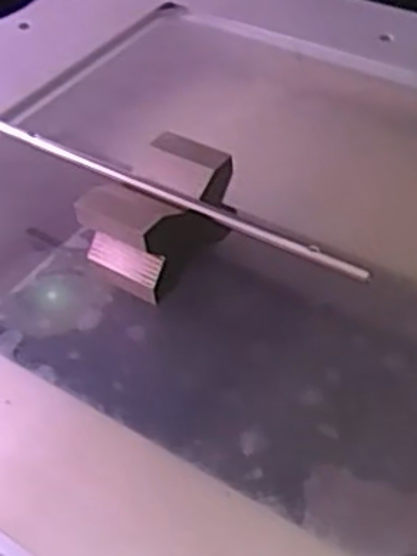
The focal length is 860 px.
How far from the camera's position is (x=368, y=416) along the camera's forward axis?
1.044 feet

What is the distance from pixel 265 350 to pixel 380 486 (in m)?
0.073

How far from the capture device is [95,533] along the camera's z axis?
1.039 feet

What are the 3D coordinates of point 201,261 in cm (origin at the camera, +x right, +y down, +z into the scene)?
(-0.3, -0.7, 37.4)

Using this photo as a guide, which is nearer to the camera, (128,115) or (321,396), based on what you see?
(321,396)

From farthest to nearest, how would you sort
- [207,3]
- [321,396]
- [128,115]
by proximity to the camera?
[207,3] → [128,115] → [321,396]

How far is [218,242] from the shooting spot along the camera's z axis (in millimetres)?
379

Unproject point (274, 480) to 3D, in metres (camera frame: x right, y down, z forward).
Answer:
(0.023, 0.071, 0.303)

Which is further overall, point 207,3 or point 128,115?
point 207,3

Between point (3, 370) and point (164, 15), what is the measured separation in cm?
25.3

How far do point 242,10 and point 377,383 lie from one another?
28.1 cm

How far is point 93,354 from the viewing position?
346mm

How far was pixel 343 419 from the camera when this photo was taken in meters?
0.319

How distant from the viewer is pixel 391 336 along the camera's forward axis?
342 mm

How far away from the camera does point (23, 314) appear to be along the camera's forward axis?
0.363m

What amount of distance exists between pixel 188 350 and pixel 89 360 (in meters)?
0.039

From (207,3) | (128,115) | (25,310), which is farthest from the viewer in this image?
(207,3)

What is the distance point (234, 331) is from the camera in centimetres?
35.1

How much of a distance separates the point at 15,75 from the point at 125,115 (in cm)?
8.0

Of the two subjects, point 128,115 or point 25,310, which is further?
point 128,115

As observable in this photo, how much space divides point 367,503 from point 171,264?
0.127 metres

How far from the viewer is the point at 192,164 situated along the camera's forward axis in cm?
36.3

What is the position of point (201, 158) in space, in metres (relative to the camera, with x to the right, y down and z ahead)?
(-0.003, -0.050, 0.365)
